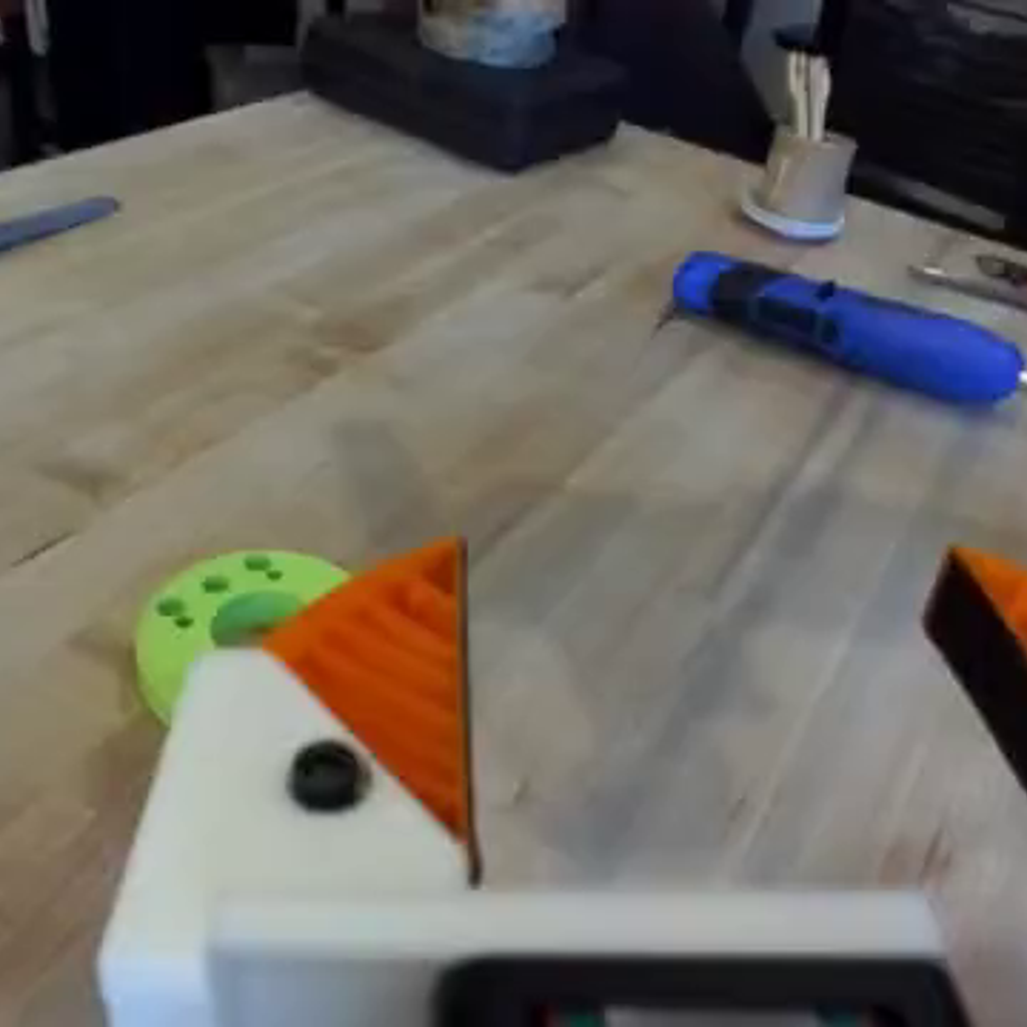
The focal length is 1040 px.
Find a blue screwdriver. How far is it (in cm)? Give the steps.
Location: (902, 343)
Opposite edges: (856, 370), (878, 296)
Size in pixels = √((878 − 856)² + (370 − 296)²) = 77 px
True size ≈ 4.4 cm
Depth = focal length × true size ÷ size in pixels = 1040 × 4.4 ÷ 77 = 59.4 cm
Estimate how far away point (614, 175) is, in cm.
85.3
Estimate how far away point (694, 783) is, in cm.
36.4
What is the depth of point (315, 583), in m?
0.387
